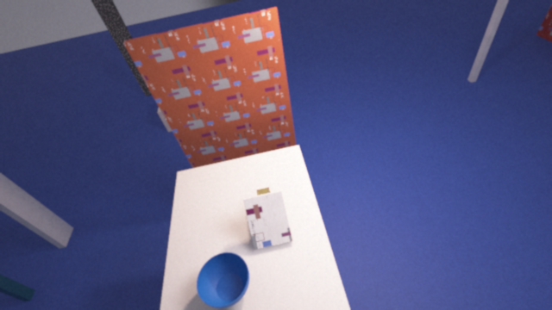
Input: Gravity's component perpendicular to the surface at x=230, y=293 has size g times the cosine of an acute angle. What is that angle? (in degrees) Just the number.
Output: 0
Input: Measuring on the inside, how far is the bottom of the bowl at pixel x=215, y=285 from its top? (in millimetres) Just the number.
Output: 66
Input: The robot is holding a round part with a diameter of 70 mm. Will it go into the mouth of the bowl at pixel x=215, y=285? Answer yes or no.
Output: Yes.
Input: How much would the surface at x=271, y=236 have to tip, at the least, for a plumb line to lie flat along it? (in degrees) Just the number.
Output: 47
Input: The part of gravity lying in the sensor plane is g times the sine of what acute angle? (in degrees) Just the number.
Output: 45
